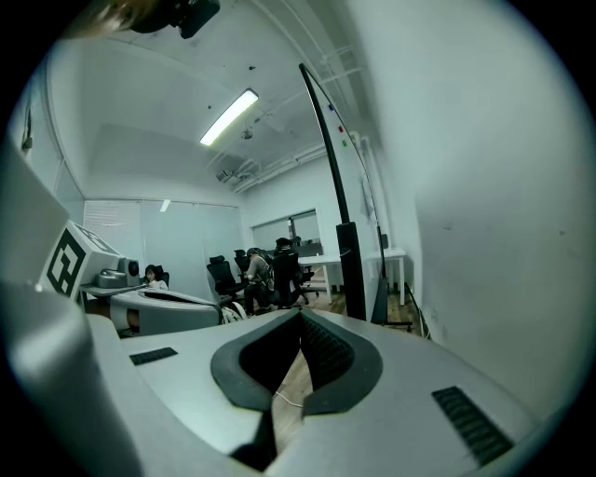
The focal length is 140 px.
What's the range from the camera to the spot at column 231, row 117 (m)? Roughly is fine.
It's roughly 1.5 m from the lens.
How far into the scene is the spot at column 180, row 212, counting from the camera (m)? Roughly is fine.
2.5 m, roughly.
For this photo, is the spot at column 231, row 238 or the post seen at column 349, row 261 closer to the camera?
The post seen at column 349, row 261 is in front.
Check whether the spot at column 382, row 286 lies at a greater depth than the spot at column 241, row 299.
no
